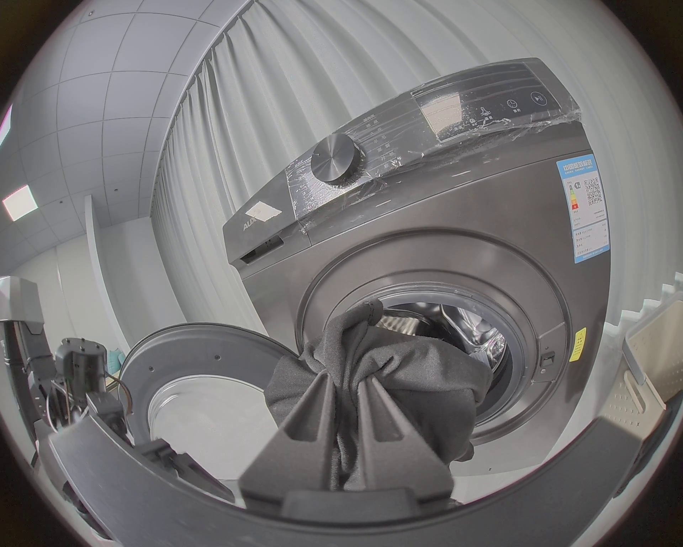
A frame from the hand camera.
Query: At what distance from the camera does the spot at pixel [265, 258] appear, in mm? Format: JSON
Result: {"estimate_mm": 304}
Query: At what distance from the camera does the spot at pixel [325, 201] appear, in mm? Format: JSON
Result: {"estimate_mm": 214}
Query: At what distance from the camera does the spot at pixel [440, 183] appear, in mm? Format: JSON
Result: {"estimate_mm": 161}
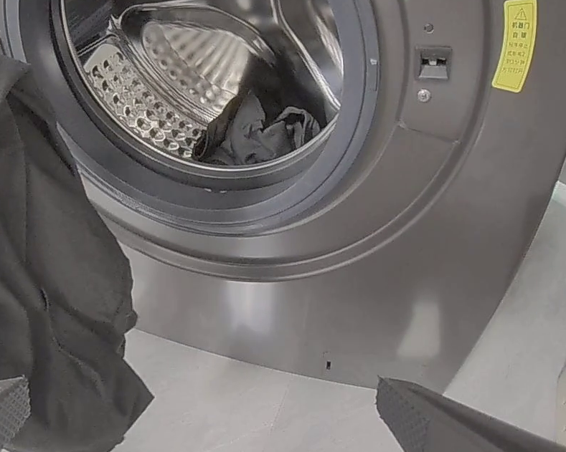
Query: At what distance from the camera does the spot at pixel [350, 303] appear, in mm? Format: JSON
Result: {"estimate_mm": 394}
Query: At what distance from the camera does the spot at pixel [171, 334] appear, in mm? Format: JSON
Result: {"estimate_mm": 583}
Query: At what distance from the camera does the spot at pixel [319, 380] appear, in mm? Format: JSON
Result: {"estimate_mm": 558}
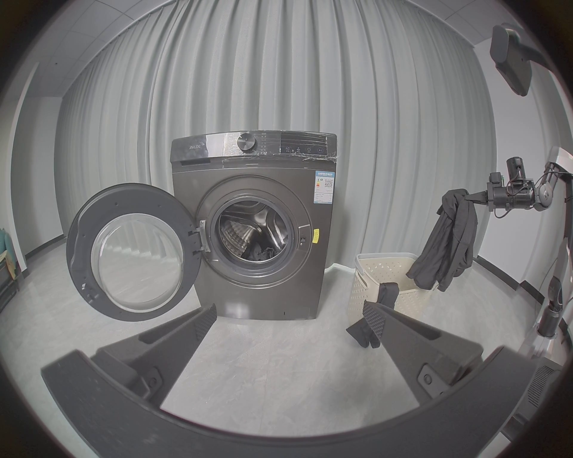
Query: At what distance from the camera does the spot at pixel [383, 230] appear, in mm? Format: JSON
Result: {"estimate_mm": 1046}
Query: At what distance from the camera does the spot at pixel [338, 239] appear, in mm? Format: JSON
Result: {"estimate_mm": 1158}
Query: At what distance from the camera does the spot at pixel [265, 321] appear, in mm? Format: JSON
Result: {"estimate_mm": 722}
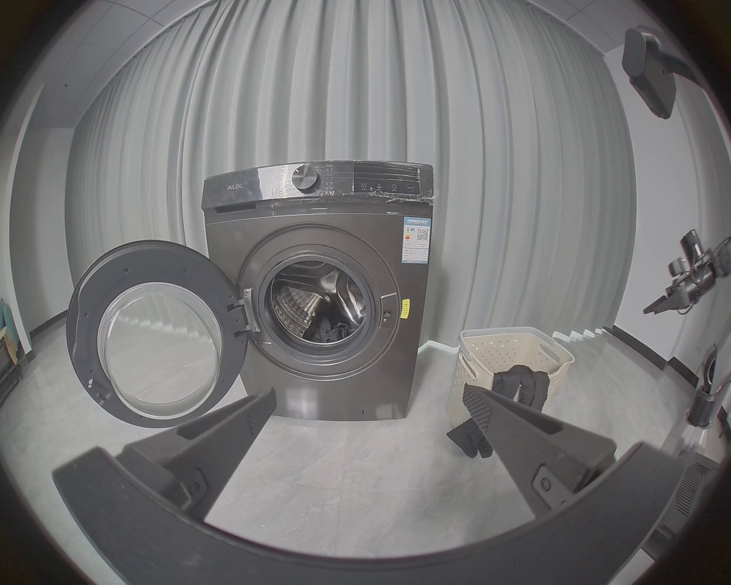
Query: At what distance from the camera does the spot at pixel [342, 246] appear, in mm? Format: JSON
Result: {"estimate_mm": 467}
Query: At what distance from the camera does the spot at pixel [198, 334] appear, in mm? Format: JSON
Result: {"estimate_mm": 355}
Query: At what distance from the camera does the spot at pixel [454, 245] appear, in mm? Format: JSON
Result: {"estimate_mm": 980}
